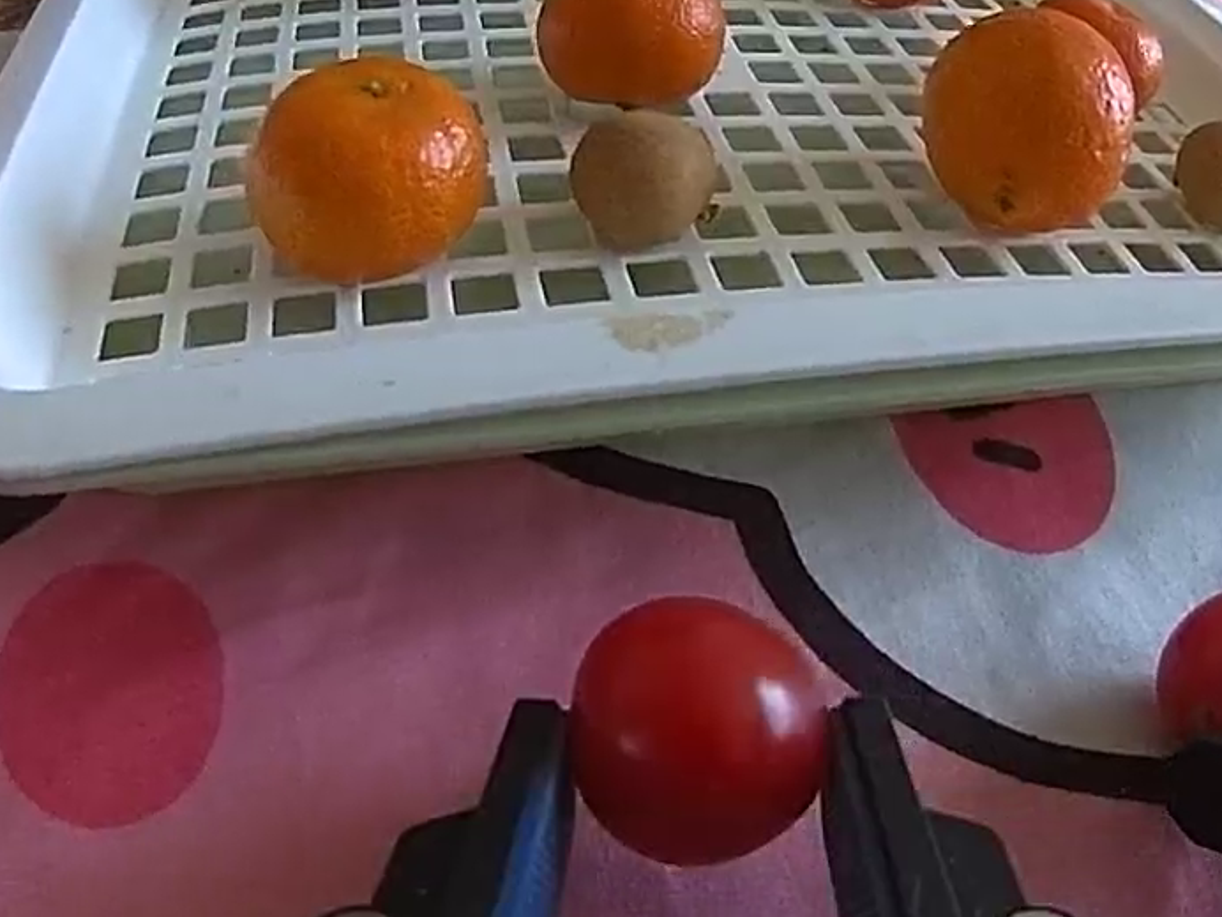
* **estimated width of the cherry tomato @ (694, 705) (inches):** 1.1
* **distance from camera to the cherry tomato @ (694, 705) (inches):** 4.2
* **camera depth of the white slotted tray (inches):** 6.6
